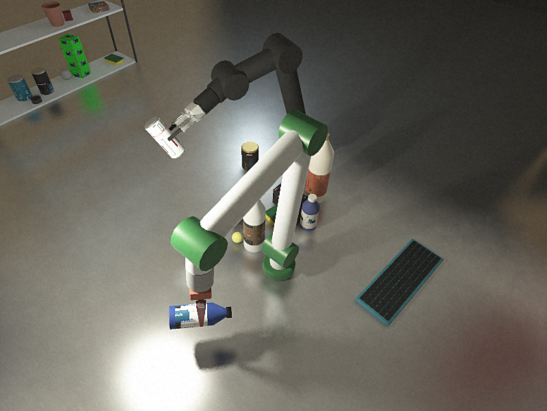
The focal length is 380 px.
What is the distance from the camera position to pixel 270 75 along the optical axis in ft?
7.277

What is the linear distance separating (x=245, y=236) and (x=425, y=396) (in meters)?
0.725

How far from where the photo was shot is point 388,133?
74.17 inches

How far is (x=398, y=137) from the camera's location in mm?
1868

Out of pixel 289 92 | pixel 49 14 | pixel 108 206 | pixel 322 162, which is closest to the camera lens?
pixel 289 92

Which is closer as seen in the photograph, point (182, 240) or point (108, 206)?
point (182, 240)

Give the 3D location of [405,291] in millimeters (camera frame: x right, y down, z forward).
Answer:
(441, 286, 1277)

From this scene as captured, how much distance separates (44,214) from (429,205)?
4.954 feet

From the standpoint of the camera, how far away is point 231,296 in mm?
1254

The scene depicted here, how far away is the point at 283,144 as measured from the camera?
2.991 ft

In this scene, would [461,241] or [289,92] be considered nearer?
[289,92]

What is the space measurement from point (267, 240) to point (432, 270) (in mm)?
594

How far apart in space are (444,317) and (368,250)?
12.93 inches

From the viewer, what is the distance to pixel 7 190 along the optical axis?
1533mm

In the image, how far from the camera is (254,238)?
1318 millimetres

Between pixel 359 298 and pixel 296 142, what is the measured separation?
0.608m

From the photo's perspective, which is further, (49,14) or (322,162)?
(49,14)

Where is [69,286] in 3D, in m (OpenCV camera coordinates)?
(-0.670, 0.266, 1.257)

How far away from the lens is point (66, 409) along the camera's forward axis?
1.013 m

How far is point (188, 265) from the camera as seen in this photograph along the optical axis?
85.9cm

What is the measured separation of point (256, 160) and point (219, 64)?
0.494 metres

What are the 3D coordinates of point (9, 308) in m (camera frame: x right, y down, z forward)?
(-0.826, 0.322, 1.198)

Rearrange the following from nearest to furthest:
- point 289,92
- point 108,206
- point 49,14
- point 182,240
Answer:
point 182,240 → point 289,92 → point 108,206 → point 49,14
